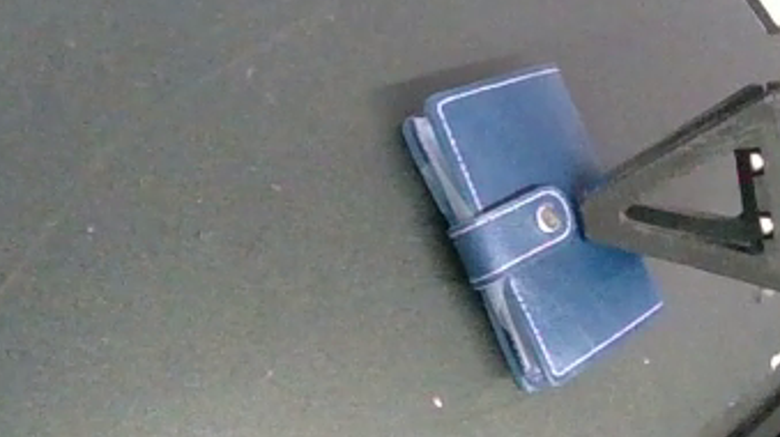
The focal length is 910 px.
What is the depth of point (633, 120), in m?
0.39
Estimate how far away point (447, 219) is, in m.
0.30
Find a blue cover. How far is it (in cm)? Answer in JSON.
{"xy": [505, 157], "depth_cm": 30.5}
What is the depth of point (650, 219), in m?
0.31
